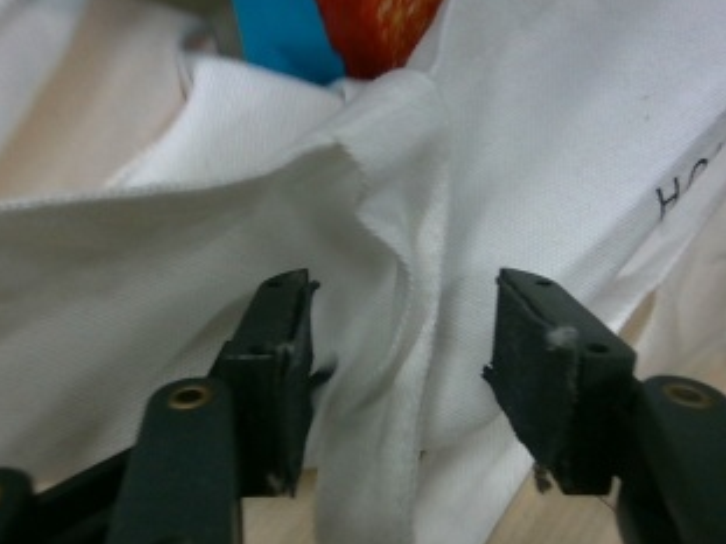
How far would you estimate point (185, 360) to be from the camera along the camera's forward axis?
101mm

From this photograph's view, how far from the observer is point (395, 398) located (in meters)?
0.087

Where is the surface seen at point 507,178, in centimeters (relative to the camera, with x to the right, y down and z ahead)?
(3.6, -2.3, 12.7)

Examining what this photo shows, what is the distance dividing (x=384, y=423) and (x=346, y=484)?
0.014m

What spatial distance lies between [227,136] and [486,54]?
0.070 m

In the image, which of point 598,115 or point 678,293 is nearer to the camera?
point 598,115

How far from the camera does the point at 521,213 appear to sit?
12.5 cm

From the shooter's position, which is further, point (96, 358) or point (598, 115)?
point (598, 115)

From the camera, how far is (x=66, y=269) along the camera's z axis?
86mm

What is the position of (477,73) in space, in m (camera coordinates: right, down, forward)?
(0.029, -0.050, 0.128)

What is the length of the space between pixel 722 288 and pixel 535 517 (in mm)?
96

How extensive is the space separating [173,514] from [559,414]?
0.053 metres

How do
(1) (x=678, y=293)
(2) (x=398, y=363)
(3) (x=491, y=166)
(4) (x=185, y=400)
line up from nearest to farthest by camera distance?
(4) (x=185, y=400), (2) (x=398, y=363), (3) (x=491, y=166), (1) (x=678, y=293)

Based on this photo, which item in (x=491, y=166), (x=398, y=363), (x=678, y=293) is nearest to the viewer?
(x=398, y=363)

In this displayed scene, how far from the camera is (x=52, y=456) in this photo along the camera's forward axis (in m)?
0.099

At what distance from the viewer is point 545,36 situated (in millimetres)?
130

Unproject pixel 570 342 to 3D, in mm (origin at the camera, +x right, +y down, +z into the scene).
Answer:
(30, 10, 73)

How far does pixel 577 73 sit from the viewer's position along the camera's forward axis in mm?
131

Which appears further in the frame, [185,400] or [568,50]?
[568,50]

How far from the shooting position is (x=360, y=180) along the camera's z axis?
84 millimetres

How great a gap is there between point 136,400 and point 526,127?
0.362 ft

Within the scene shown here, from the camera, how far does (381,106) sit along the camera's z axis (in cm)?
8.6

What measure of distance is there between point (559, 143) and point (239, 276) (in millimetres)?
87
